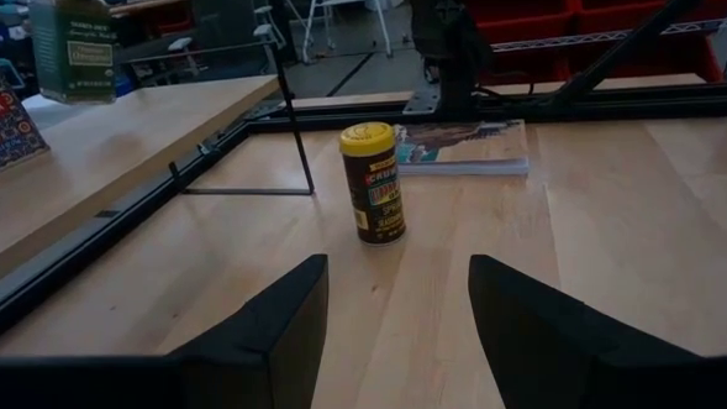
- From the camera's viewpoint, is the spot at (648, 183) closer in than the spot at (91, 92)?
- No
- Depth order question: does the spot at (474, 404) come after the spot at (430, 340) going away from the camera?
- No
- The spot at (67, 21) — depth in m? Roughly is fine.
- 0.31 m
- How far is the spot at (219, 341) from where the picture was taken in m? Roughly is fine.
- 0.06 m
- What is the distance between the camera and the spot at (269, 229) in m? Roughly is fine.
- 0.44 m
- Tell me the distance between the spot at (648, 183) and the spot at (219, 341). (Unit: m) Roughly is fine.
- 0.46 m
